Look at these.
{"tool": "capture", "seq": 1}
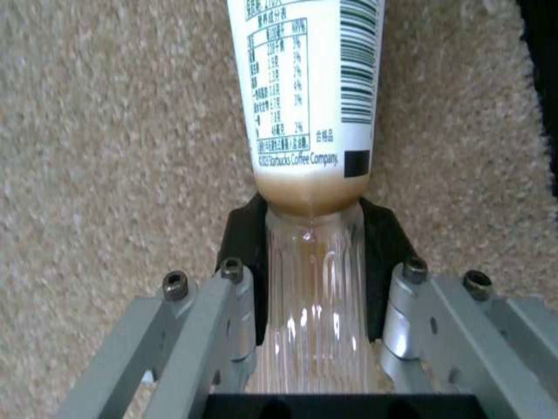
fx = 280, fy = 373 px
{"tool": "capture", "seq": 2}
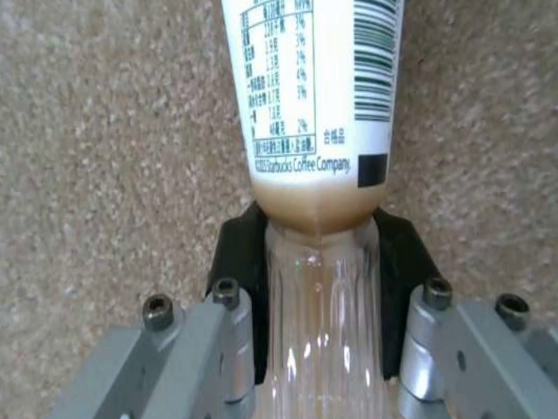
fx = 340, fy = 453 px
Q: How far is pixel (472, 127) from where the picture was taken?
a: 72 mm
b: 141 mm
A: b
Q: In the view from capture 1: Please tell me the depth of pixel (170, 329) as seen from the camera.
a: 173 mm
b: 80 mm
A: b
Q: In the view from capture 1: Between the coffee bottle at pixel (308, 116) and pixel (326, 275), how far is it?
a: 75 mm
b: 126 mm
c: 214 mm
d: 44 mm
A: d
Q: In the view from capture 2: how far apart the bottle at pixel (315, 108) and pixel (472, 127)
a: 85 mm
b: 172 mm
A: a
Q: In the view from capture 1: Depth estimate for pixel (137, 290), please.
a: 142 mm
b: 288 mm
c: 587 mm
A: a
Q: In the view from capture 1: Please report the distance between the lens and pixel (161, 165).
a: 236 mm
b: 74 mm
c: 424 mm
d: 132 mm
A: d
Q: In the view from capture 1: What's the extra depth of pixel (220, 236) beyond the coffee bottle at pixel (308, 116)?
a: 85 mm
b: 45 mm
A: b
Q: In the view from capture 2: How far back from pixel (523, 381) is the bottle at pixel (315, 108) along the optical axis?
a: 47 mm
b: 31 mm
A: b
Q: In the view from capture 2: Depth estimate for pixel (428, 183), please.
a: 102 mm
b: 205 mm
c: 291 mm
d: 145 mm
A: d
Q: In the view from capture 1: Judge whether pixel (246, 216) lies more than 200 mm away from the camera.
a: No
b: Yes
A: a
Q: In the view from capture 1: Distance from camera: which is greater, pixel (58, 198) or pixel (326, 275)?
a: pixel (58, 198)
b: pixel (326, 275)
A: a
